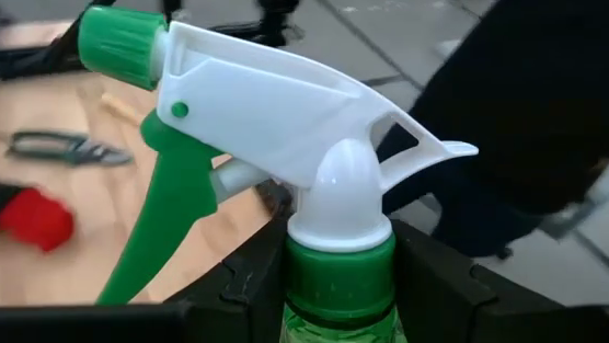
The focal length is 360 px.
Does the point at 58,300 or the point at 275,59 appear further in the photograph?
the point at 58,300

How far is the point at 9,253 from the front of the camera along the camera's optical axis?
1.422ft

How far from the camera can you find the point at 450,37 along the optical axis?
3357mm

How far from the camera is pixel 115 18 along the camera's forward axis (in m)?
0.074

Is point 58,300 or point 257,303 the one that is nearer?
point 257,303

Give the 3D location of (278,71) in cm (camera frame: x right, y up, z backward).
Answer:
(-0.6, 2.3, -8.1)

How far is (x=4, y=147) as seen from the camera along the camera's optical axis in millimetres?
532

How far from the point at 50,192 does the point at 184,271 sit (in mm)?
228

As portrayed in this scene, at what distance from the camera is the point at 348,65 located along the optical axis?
2608mm

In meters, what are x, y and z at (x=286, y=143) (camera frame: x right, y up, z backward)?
(-0.004, 0.007, -0.083)

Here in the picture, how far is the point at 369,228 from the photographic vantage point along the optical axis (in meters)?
0.086

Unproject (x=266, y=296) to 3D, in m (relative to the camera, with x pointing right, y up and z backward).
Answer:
(-0.008, -0.026, -0.073)

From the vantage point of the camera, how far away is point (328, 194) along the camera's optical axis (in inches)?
3.26

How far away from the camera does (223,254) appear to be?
0.496m

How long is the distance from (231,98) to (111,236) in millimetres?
479

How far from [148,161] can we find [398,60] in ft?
8.570

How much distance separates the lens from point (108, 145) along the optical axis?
0.571 m

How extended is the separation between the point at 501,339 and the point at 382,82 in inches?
103.55

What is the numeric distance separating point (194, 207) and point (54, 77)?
0.733 meters

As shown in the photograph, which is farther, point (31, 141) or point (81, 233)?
point (31, 141)

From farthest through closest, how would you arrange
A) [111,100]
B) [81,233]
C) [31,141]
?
[111,100] → [31,141] → [81,233]

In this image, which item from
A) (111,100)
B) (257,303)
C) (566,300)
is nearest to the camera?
(257,303)

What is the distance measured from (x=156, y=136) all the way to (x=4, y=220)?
469 mm
